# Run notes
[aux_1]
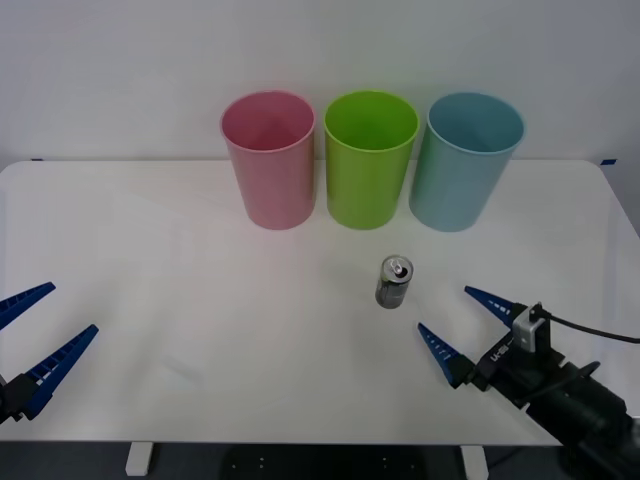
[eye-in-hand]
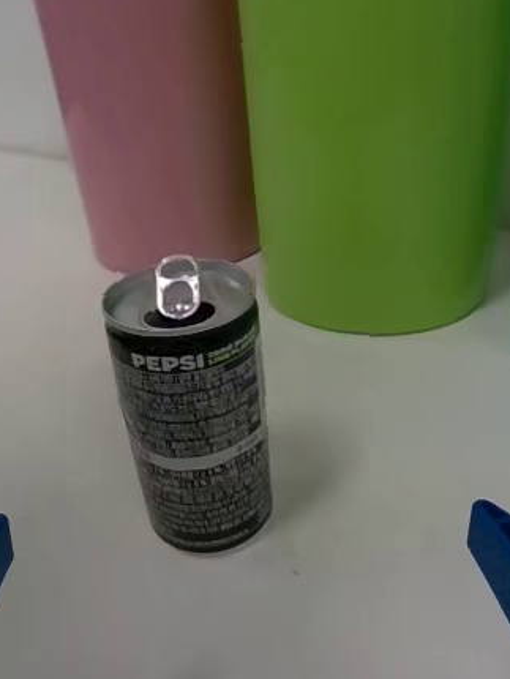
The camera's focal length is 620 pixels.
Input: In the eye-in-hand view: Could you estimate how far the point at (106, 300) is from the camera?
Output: Approximately 20.7 cm.
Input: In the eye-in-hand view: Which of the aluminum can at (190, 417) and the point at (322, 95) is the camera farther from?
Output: The point at (322, 95), I'd say.
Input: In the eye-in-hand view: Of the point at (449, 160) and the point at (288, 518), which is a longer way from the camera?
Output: The point at (449, 160) is further away.
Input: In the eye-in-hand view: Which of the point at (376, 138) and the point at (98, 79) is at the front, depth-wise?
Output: The point at (376, 138), I think.
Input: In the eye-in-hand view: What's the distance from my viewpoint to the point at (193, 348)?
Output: 19.0 cm.
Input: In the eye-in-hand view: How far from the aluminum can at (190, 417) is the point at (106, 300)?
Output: Around 4.8 cm.
